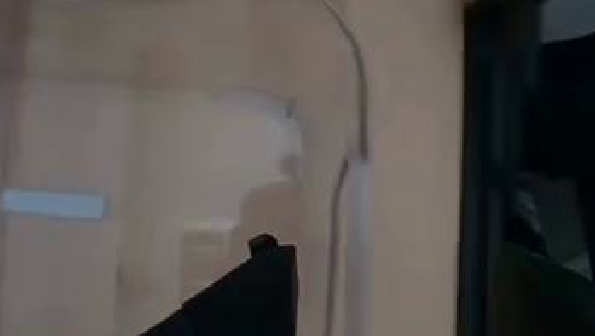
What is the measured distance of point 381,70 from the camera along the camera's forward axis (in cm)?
25.4

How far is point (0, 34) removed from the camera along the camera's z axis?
0.251 metres

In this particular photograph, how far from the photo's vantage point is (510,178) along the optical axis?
0.247 meters

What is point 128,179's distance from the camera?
0.248 meters

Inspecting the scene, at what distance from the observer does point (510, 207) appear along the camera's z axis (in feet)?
0.812

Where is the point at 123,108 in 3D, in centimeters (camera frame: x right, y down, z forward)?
(-7.5, -2.6, 25.0)

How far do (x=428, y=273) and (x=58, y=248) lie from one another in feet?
0.533

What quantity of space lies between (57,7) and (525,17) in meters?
0.202

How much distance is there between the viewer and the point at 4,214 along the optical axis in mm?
246

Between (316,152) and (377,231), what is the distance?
45mm

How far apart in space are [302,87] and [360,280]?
9.1 centimetres

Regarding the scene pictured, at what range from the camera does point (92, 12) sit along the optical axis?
25.3 centimetres

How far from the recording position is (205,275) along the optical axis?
0.809 feet

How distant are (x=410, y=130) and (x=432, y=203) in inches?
1.40

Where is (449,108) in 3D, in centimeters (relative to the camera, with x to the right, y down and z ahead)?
(7.1, -2.8, 25.3)

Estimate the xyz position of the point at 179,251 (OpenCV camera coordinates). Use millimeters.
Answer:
(-51, 37, 247)

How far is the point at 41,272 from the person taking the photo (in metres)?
0.244

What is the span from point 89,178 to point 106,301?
0.053m
